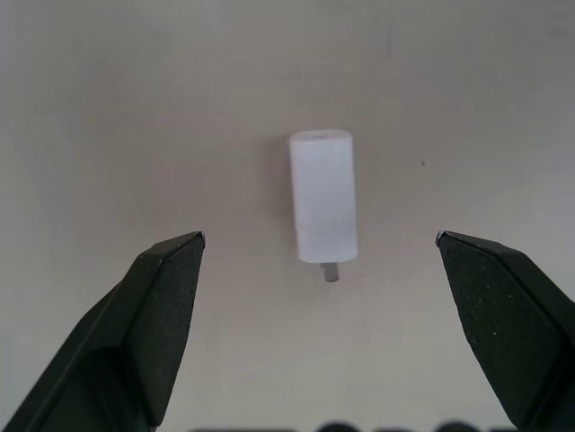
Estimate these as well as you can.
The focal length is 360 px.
1. Figure out whether the spot at (273, 135) or the spot at (323, 184) is nearer the camera.
(A) the spot at (323, 184)
(B) the spot at (273, 135)
(A) the spot at (323, 184)
2. How far back is the spot at (271, 132) relative to the spot at (516, 371), as seen by the camera?
(A) 37 cm
(B) 80 cm
(C) 17 cm
(D) 8 cm
(D) 8 cm
3. The spot at (273, 135) from the spot at (516, 371), distance?
(A) 11 cm
(B) 16 cm
(A) 11 cm
4. Could you estimate how far the spot at (340, 238) is from the camera?
(A) 30 cm
(B) 44 cm
(C) 20 cm
(D) 13 cm
(D) 13 cm
5. ok so the spot at (311, 233) and the spot at (170, 273), which one is further away from the camera in this shot
(A) the spot at (170, 273)
(B) the spot at (311, 233)
(B) the spot at (311, 233)
